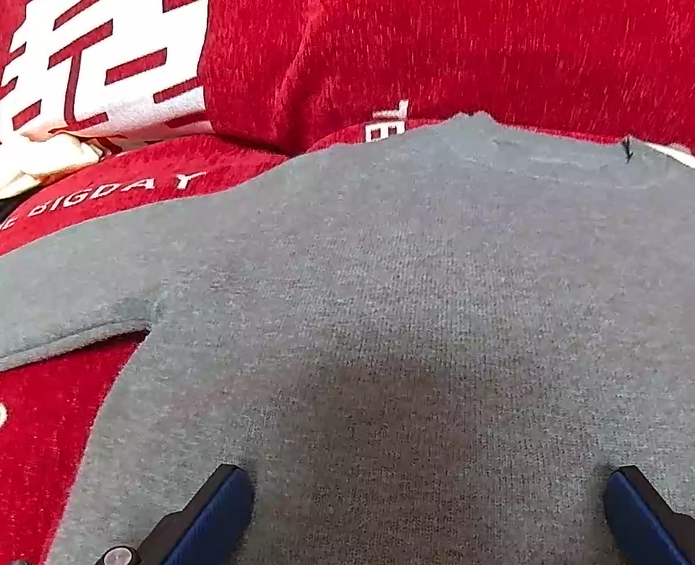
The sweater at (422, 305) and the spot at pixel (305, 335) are 44mm apart.
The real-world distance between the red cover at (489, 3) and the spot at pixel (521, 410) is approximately 283mm.
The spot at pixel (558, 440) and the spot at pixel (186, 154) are 394mm apart.
